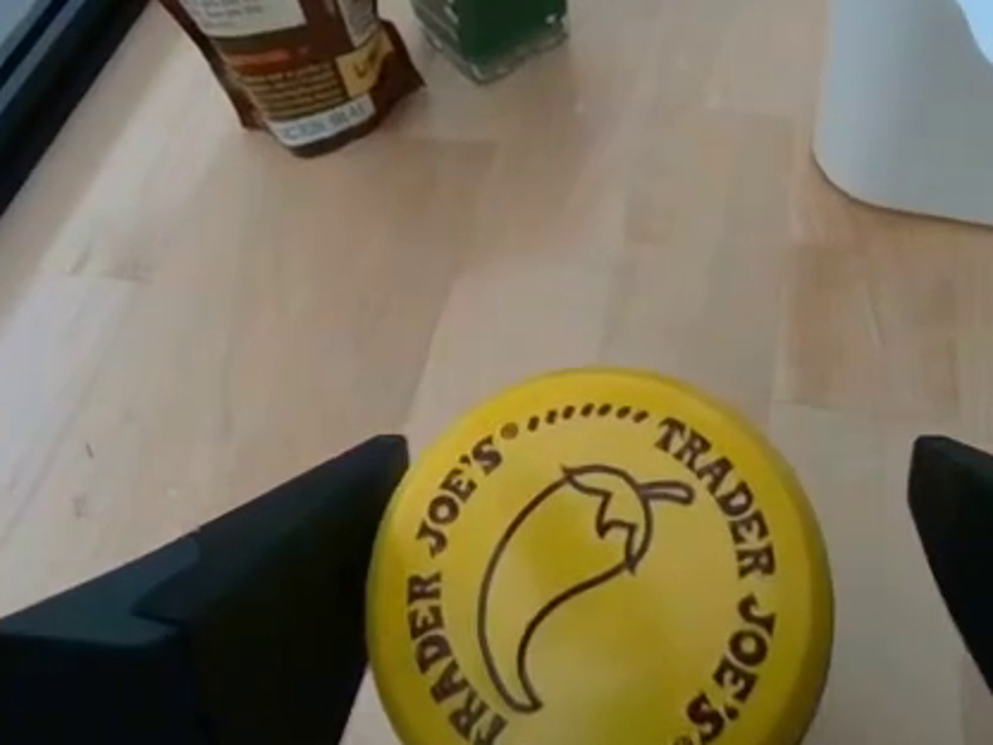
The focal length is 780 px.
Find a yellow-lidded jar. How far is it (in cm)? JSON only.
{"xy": [600, 567], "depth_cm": 7.4}
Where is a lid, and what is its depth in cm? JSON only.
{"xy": [533, 459], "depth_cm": 8.0}
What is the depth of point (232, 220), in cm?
24.3
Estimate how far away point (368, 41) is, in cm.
23.3
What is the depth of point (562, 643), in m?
0.072
